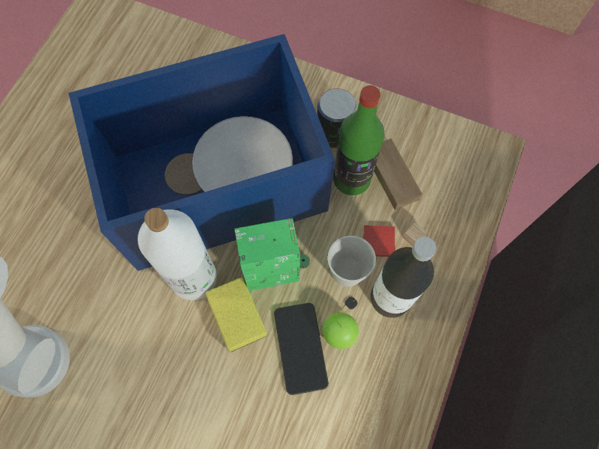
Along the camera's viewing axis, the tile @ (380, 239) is 109.4 centimetres out.
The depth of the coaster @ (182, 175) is 114.0 centimetres.
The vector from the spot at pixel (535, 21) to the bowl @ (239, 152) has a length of 151.4 centimetres.
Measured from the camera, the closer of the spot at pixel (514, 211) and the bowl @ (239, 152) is the bowl @ (239, 152).
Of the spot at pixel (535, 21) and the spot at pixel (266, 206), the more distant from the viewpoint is the spot at pixel (535, 21).
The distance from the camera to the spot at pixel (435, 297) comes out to 106.5 centimetres.
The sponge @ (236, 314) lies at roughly 101.7 centimetres from the camera.
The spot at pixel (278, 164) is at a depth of 113.8 centimetres.
